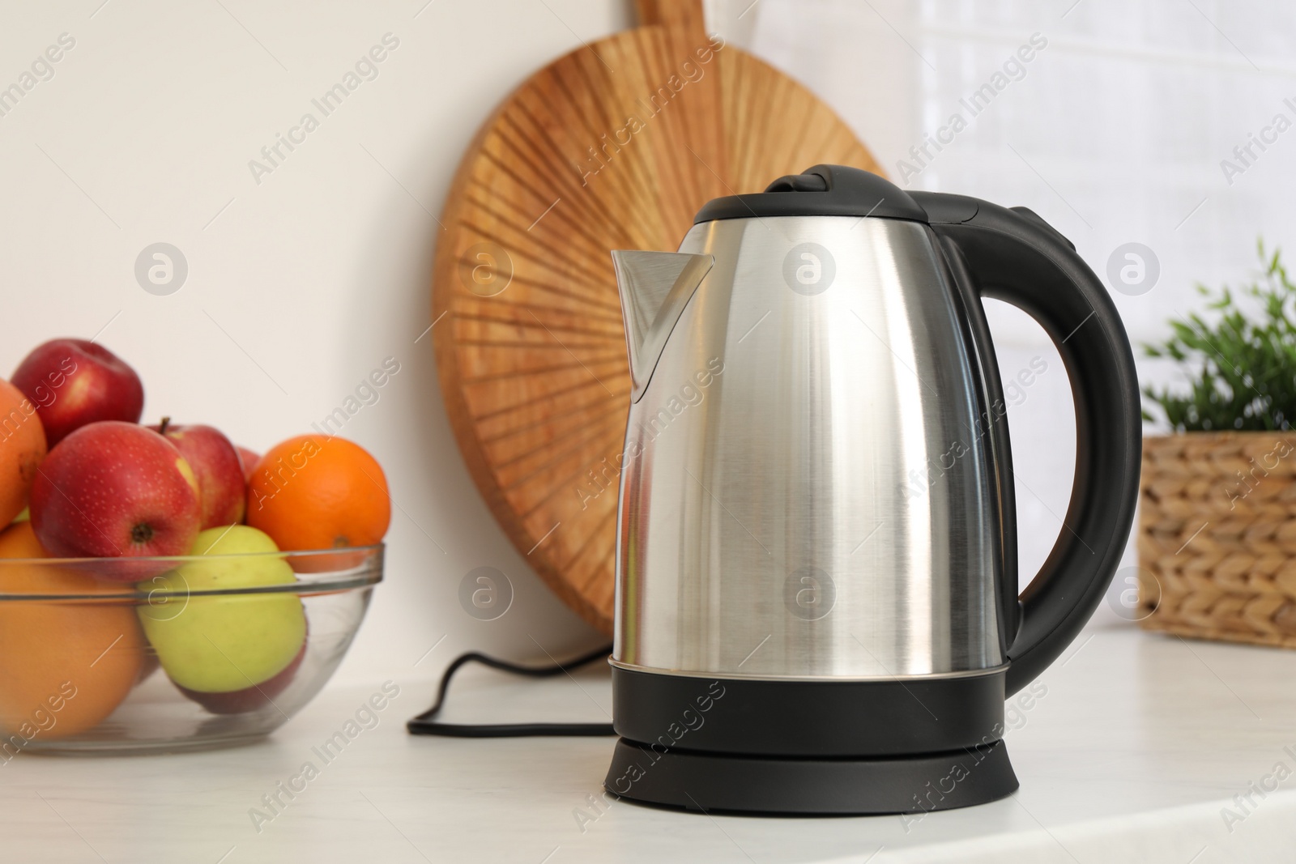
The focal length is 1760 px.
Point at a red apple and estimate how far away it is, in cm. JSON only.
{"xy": [116, 496], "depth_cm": 75.0}
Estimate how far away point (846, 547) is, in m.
0.649
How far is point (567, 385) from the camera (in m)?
1.033
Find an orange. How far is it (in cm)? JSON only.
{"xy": [319, 495], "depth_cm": 82.7}
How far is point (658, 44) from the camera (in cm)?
107.7
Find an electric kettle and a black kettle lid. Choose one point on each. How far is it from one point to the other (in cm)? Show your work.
Electric kettle: at (849, 496), depth ≈ 65.2 cm
Black kettle lid: at (818, 198), depth ≈ 67.3 cm
Difference across the image ≈ 11.4 cm
Depth difference = 67.3 - 65.2 = 2.1 cm
Total distance = √(difference across the image² + depth difference²) = √(11.4² + 2.1²) = 11.6 cm
